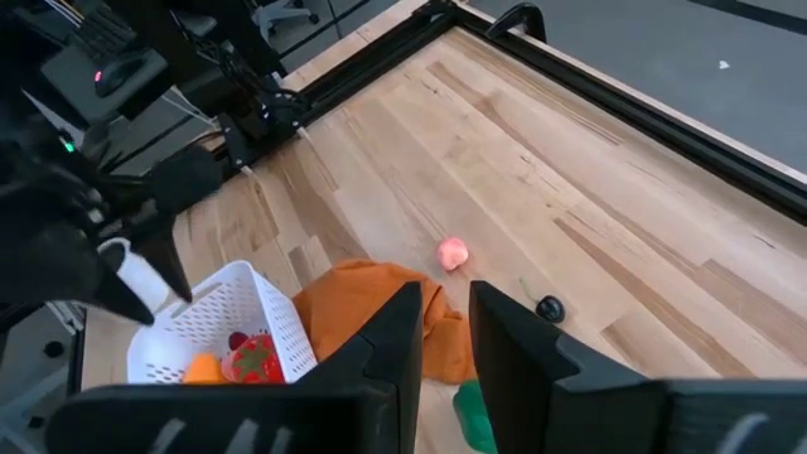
How far in front of the tool tip does the orange cloth at [337, 303] sit along the tool axis, ignoring sideways offset? Answer: 10.5 inches
In this camera frame, is the orange cloth at [337, 303] above or below where the gripper is pointing, i.e. should it move up or down? Answer: down
is the gripper right of the orange cloth at [337, 303]
Return a boolean. Answer: true
